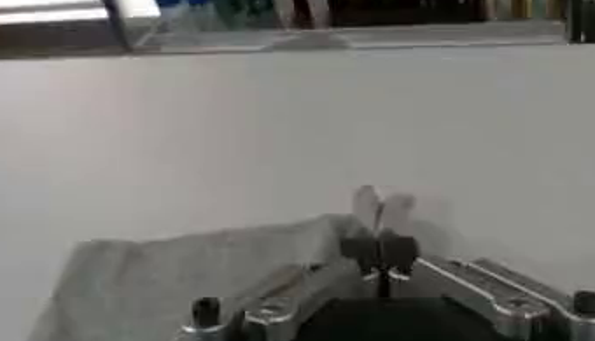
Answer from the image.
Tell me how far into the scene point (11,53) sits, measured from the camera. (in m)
approx. 2.431 metres
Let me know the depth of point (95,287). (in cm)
approx. 25.0 centimetres
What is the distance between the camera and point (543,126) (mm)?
approx. 251 millimetres
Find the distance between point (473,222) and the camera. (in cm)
approx. 22.3 centimetres
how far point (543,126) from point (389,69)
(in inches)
approx. 3.8 inches
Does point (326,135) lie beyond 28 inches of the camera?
no
